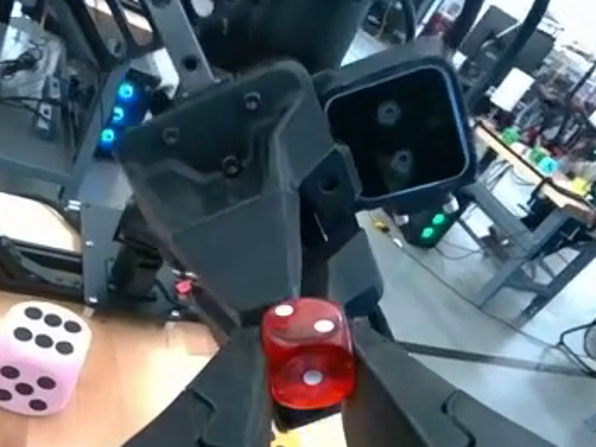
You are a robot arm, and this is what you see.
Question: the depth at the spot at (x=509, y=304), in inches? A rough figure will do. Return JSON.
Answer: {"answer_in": 154}

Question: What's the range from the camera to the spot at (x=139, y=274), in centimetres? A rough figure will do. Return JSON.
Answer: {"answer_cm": 67}

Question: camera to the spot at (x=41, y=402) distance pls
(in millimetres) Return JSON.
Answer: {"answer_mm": 480}

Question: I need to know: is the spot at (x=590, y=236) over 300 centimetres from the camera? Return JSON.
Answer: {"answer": true}

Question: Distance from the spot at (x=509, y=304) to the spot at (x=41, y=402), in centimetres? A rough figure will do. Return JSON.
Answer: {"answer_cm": 384}

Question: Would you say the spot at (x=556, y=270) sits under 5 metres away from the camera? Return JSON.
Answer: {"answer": true}

